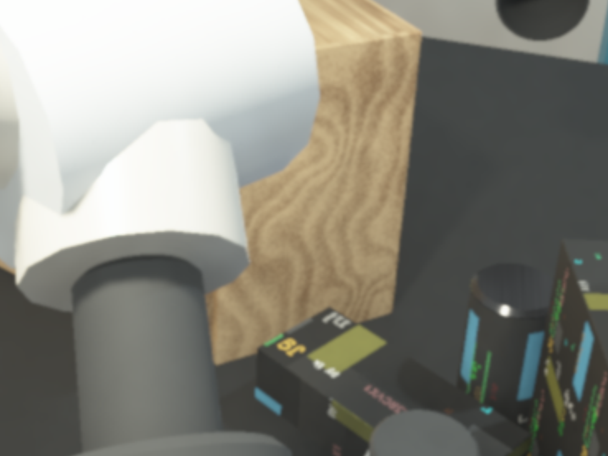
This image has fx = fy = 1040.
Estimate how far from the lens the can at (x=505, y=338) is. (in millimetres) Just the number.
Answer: 740
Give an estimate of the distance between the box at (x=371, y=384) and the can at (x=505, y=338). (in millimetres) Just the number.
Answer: 103
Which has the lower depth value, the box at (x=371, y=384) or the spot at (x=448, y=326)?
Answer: box at (x=371, y=384)
